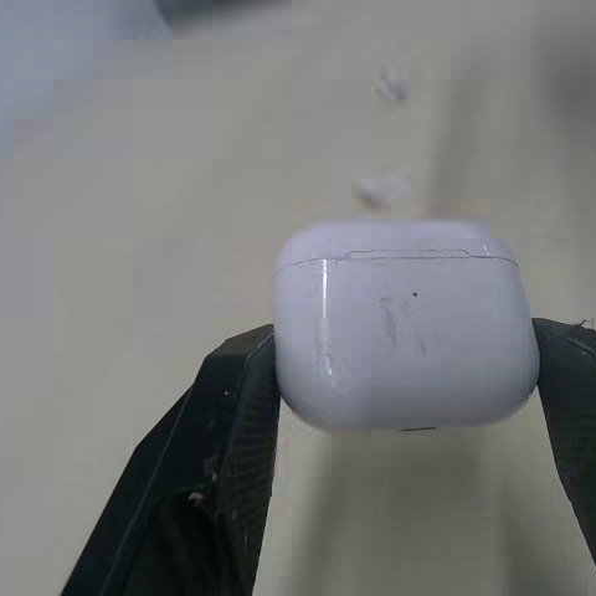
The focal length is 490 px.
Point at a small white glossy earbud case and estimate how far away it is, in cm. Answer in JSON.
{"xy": [405, 332], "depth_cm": 8.5}
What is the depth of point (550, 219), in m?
0.221
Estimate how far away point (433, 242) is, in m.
0.095
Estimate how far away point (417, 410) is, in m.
0.083
